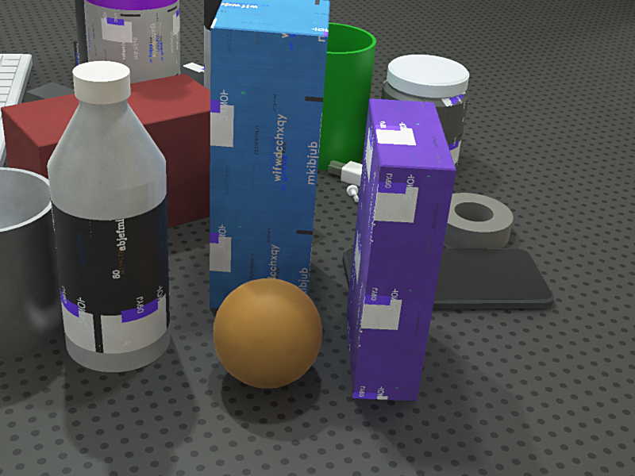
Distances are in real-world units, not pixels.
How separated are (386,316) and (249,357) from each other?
0.271 ft

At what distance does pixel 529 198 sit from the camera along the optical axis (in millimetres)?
774

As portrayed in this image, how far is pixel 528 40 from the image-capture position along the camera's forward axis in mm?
1158

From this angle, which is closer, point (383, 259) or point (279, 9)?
point (383, 259)

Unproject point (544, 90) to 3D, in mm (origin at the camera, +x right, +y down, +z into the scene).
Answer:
(262, -170, 1002)

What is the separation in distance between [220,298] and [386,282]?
0.503 feet

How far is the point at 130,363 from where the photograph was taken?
1.771 feet

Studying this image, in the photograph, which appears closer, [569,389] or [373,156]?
[373,156]

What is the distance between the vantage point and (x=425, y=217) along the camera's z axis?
18.37 inches

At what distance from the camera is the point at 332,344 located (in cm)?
57.8

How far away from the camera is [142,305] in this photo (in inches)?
20.56

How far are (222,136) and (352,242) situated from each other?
191 millimetres

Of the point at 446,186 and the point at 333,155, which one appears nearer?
the point at 446,186

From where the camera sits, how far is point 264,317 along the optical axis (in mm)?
499

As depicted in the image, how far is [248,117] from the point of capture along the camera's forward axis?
526 millimetres

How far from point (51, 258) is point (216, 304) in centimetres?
11.7

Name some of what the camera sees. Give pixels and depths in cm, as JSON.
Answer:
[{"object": "bottle", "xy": [110, 227], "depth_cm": 48.5}]

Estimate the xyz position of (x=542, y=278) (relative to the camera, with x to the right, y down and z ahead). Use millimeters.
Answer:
(168, 31, 649)
